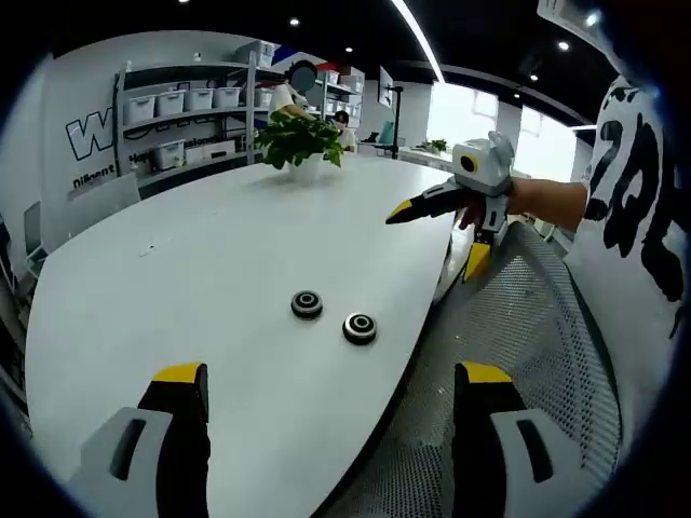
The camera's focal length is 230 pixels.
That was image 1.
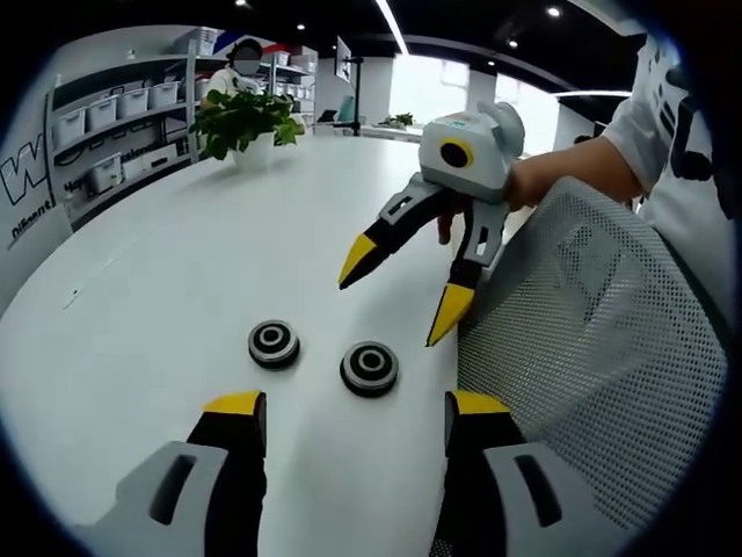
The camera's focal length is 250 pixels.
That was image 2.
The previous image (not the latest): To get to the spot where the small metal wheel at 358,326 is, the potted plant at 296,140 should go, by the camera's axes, 195 millimeters right, 542 millimeters down and 484 millimeters back.
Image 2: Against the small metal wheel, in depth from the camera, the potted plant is farther.
